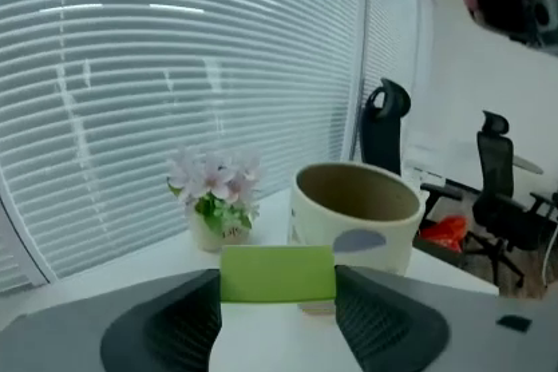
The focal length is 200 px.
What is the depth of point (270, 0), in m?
0.405
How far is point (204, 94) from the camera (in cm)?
38.7
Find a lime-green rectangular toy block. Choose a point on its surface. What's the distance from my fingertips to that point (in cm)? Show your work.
Where the fingertips would meet: pixel (293, 267), depth ≈ 11.0 cm
Lime-green rectangular toy block: pixel (277, 274), depth ≈ 8.9 cm
Ahead = object depth - fingertip depth = 8.9 - 11.0 = -2.1 cm
Right of the fingertips ≈ -0.9 cm
Down from the fingertips ≈ -0.6 cm
Distance = √(ahead² + right² + down²) = √((-2.1)² + (-0.9)² + (-0.6)²) = 2.4 cm
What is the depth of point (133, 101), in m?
0.296
